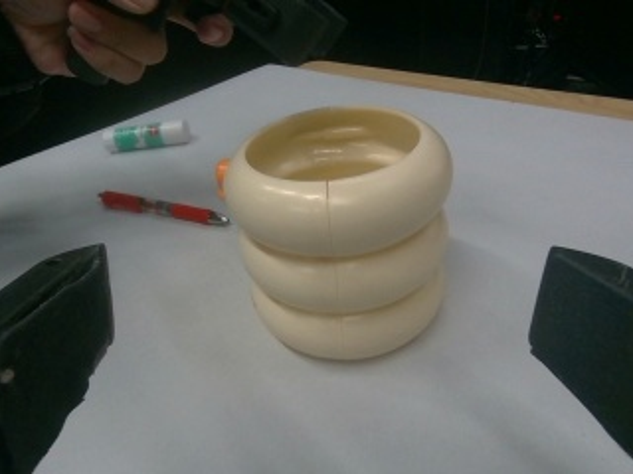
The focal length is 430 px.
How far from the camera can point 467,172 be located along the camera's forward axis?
0.348m

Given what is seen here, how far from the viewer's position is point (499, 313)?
232 mm

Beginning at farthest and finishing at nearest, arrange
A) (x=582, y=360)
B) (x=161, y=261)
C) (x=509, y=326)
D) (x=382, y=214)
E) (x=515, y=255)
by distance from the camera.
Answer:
(x=161, y=261), (x=515, y=255), (x=509, y=326), (x=382, y=214), (x=582, y=360)

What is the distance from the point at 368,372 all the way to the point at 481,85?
0.457 meters

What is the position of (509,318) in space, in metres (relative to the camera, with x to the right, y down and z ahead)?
(0.097, 0.042, 0.228)

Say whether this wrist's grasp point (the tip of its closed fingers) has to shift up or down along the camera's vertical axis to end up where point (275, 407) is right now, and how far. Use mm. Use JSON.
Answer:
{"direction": "down", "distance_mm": 73}

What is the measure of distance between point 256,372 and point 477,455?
4.09 inches

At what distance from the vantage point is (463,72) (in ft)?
5.040

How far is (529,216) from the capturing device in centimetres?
29.5

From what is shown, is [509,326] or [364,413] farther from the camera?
[509,326]

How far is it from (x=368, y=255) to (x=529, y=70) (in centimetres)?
190.3

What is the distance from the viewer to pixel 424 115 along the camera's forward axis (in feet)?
1.469

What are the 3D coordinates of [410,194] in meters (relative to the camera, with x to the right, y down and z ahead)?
(0.035, -0.016, 0.165)

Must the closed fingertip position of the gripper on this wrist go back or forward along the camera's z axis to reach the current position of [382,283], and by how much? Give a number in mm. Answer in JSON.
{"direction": "forward", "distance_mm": 66}

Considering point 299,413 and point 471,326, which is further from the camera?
point 471,326

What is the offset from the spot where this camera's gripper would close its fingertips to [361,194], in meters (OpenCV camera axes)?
(0.018, -0.022, 0.046)

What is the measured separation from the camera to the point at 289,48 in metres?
0.180

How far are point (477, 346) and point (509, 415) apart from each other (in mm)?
37

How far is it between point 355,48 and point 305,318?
63.66 inches

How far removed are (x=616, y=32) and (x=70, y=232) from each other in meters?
1.948

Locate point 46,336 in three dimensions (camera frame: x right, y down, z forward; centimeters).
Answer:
(-4.2, 1.6, 6.3)

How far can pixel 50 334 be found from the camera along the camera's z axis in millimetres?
64

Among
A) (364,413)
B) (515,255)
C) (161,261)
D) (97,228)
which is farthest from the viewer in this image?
(97,228)

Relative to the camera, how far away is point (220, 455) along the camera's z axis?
0.600 ft

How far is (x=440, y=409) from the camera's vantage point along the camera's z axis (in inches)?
7.55

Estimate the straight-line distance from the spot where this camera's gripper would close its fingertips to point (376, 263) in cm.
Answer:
6.7

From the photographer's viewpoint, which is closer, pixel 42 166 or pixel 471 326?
pixel 471 326
